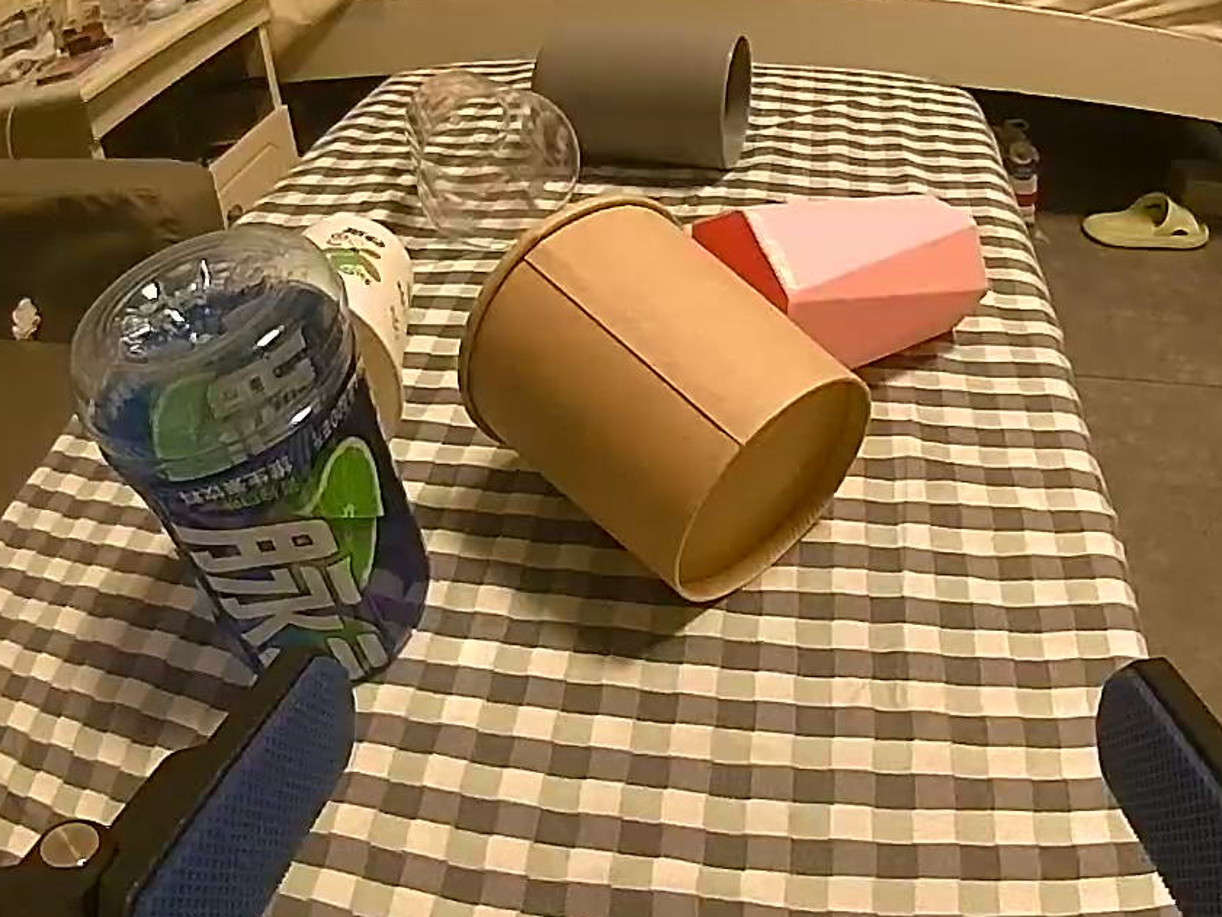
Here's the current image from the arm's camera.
Operator: Is the measured width of the brown paper cup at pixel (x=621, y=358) below 14 cm?
Robot: Yes
Operator: On the screen, to get to the grey tube, which vertical direction does the brown paper cup need to take?
Robot: up
Operator: Depth relative to the camera, the grey tube vs the brown paper cup: closer or farther?
Robot: farther
